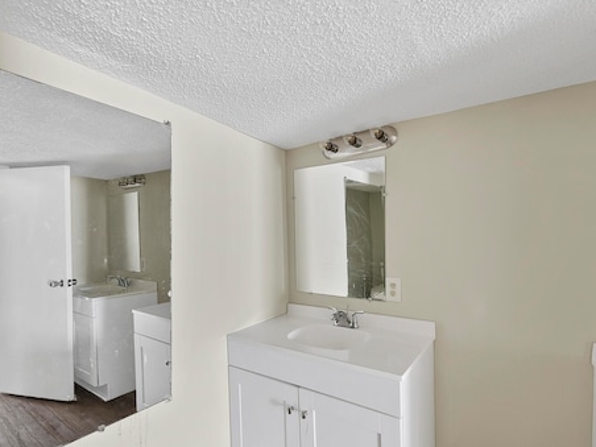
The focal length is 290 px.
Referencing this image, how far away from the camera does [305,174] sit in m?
2.00

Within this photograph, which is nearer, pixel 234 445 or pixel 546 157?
pixel 546 157

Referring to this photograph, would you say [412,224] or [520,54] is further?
[412,224]

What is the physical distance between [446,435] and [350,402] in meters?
0.67

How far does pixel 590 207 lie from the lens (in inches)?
40.1

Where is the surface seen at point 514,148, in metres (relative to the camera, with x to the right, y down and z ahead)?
(1.00, -0.34, 1.21)

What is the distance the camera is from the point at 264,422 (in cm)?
144

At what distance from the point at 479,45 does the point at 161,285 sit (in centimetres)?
157

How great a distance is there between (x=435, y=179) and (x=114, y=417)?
5.76 feet

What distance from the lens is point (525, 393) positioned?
1.11 metres

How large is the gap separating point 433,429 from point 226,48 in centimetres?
187

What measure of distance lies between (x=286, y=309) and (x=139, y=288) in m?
0.94

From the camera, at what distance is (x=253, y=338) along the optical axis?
1560 mm

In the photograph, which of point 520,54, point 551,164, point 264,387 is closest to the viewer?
point 520,54

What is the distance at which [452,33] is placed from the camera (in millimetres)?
878

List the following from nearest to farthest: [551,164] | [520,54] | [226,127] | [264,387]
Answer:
[520,54], [551,164], [264,387], [226,127]

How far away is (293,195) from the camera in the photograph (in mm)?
2050

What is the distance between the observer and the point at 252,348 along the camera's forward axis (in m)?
1.50

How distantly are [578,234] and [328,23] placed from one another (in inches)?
48.9

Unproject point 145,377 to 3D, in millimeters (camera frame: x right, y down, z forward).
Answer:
(-637, 679, 1342)

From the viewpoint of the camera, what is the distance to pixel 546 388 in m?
1.06

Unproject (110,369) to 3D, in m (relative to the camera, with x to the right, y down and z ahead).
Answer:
(-0.74, 0.60, 1.28)

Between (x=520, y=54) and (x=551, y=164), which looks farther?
(x=551, y=164)
